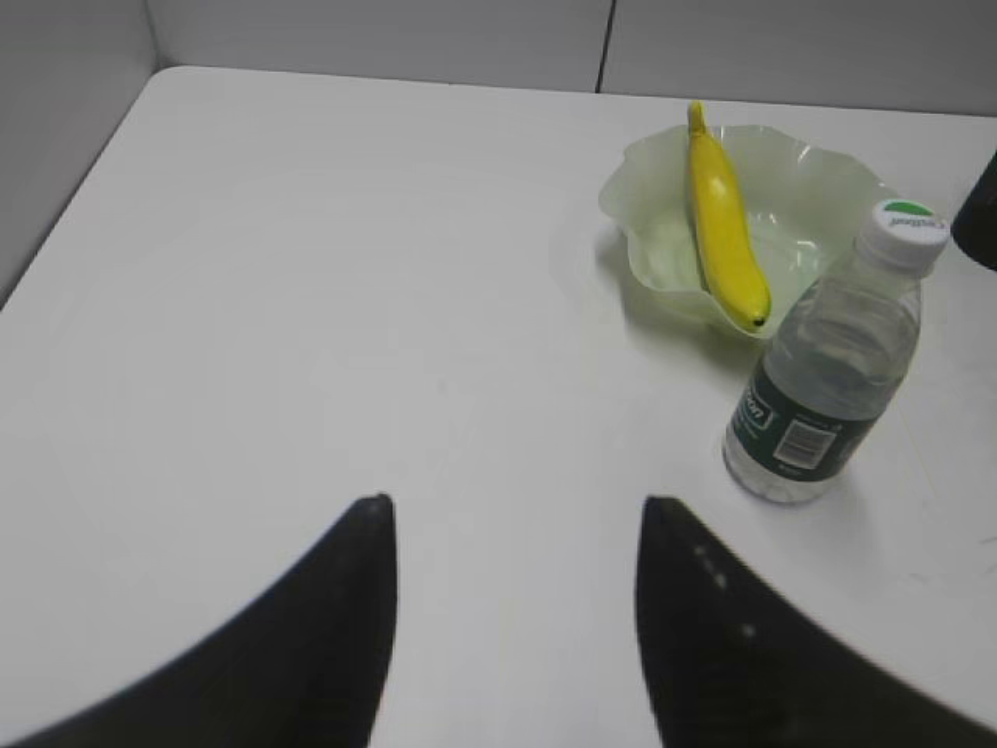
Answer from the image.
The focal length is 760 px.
Compute the depth of the bottle at pixel <832, 366> in camera coordinates.
Answer:
34.4 cm
